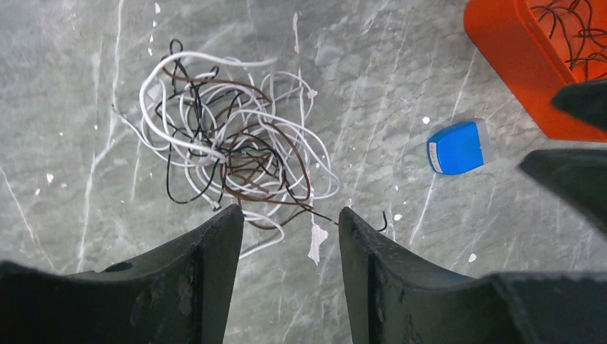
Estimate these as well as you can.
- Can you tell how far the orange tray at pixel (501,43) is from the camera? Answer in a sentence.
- The depth of the orange tray at pixel (501,43) is 26.4 centimeters.
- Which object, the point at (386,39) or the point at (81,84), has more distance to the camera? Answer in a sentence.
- Checking the point at (386,39) against the point at (81,84), the farther from the camera turns out to be the point at (386,39).
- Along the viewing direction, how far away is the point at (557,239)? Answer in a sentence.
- The range from the camera to the point at (557,239) is 35.4 centimeters.
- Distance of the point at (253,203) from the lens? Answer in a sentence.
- The point at (253,203) is at a depth of 26.0 centimeters.
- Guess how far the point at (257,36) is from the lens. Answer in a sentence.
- The z-distance from the camera to the point at (257,36) is 23.9 centimeters.
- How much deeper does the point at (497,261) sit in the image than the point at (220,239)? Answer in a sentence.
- The point at (497,261) is more remote from the camera than the point at (220,239) by 22.9 centimeters.
